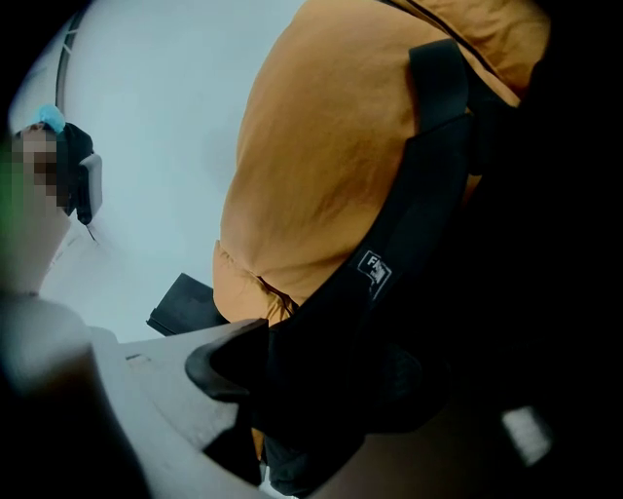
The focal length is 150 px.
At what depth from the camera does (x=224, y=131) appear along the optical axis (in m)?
0.275

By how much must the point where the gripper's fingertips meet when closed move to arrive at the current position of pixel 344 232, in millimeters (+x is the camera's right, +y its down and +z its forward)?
(38, -70, 35)

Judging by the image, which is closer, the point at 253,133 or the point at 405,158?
the point at 405,158

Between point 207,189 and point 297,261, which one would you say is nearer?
point 297,261

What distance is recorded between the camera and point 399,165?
0.095 m

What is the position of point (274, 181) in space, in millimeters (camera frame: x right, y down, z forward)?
(-38, -69, 140)

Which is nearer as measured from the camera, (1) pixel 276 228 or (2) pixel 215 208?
(1) pixel 276 228

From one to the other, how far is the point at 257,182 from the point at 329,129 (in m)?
0.092

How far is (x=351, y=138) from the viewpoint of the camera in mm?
97

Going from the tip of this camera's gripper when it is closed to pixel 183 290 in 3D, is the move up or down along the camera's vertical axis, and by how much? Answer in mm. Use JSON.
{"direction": "down", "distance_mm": 205}

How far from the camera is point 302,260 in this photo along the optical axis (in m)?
0.185

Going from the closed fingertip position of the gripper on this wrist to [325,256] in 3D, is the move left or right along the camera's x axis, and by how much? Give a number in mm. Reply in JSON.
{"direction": "right", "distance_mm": 22}

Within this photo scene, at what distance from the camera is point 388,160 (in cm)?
9.6

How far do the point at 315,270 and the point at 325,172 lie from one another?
11.5cm

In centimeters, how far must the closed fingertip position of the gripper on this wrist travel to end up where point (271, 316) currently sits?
36.7

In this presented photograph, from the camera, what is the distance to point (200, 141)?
0.292 m

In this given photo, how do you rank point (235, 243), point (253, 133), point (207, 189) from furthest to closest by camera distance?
point (207, 189)
point (235, 243)
point (253, 133)

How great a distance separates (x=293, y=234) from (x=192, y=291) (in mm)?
981

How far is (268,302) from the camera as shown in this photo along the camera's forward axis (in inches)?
16.70

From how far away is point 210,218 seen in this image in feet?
1.539

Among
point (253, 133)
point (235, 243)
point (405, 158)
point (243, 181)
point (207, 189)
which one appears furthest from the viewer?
point (207, 189)

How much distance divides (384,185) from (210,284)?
103.7cm

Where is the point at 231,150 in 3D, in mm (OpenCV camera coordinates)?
(-209, -256, 310)

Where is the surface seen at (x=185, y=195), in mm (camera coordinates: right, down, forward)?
(-452, -193, 412)

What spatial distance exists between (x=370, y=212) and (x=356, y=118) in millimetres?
78

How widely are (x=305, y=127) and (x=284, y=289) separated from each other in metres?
0.242

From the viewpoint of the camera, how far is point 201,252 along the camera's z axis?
616 millimetres
